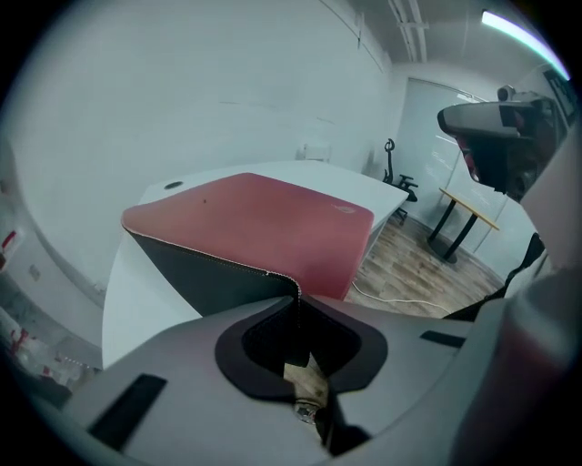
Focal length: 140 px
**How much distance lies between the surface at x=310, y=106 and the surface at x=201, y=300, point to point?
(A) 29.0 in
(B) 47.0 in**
B

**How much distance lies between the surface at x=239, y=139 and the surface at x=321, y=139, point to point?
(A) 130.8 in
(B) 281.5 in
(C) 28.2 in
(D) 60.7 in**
C

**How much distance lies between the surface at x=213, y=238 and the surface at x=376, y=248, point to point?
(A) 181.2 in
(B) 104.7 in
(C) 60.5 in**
C

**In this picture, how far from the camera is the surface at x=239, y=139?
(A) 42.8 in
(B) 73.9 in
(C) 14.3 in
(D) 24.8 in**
D

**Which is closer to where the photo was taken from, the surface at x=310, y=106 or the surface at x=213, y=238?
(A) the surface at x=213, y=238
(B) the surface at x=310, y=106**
A

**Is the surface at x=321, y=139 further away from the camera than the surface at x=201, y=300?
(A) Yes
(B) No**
A

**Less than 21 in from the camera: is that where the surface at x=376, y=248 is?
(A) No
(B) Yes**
A

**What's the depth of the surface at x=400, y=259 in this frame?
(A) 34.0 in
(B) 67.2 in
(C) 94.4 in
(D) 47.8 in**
D

